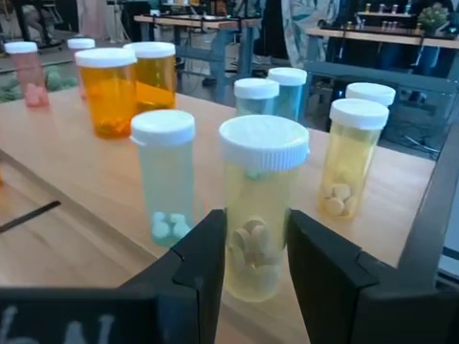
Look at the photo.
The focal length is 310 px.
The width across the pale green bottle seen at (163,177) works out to 24 mm.
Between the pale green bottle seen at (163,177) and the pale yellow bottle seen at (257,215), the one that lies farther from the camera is the pale green bottle.
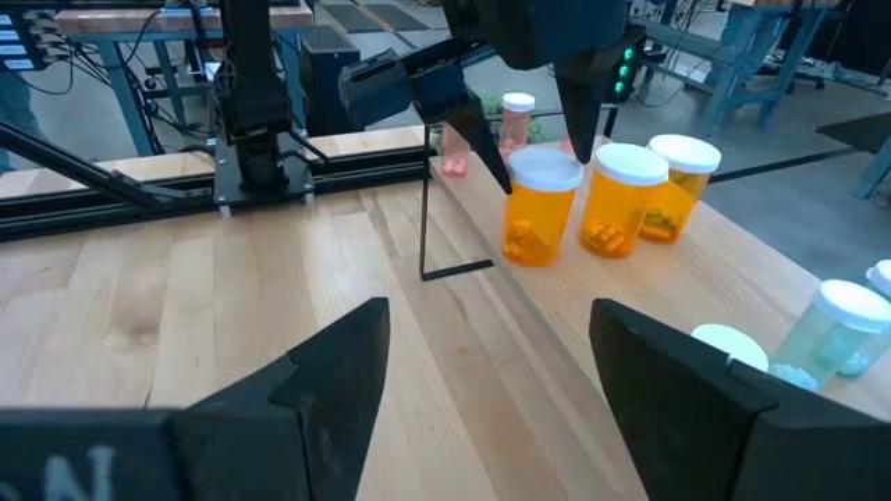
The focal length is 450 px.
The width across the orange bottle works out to 39 mm.
